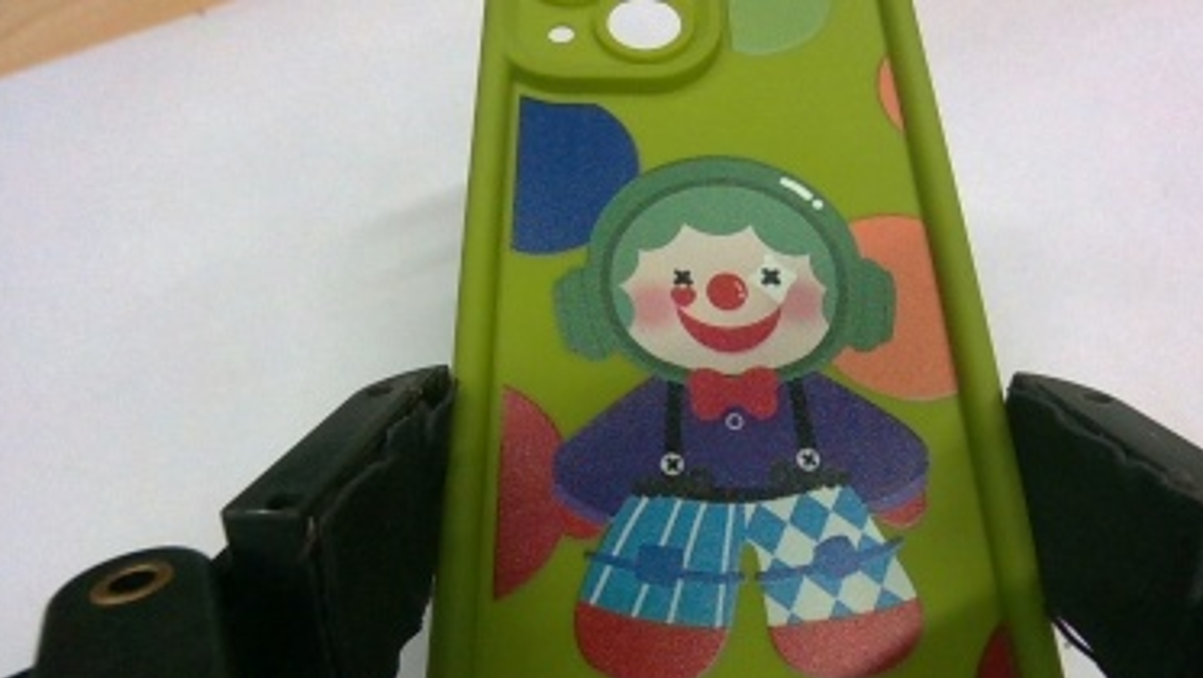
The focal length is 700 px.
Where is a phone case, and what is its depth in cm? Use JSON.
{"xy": [740, 602], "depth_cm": 7.6}
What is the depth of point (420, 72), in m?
0.233
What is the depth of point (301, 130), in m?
0.222
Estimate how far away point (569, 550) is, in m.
0.078
